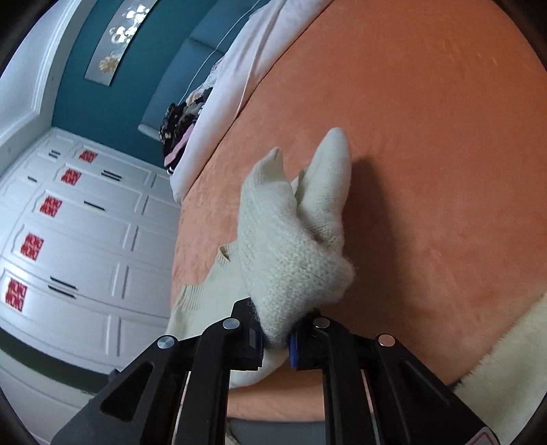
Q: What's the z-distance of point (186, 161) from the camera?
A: 1068 millimeters.
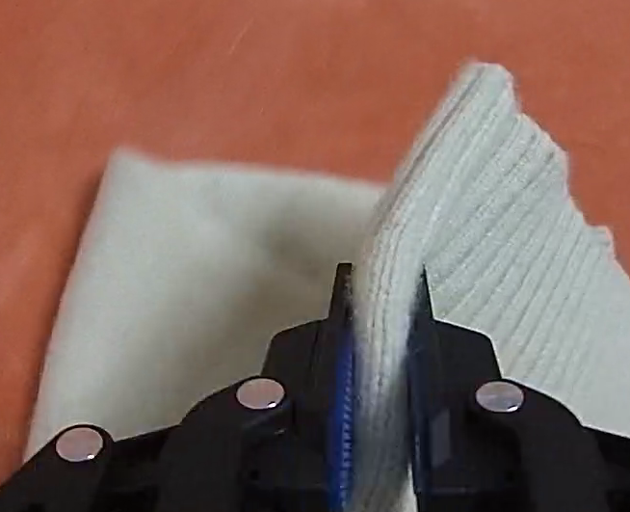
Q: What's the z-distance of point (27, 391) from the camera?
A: 170 millimeters.
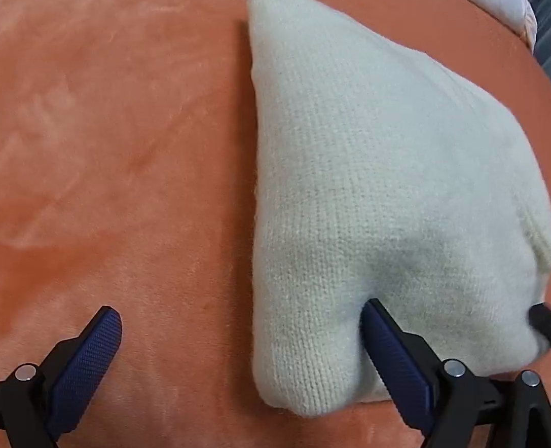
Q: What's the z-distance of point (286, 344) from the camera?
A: 113 millimeters.
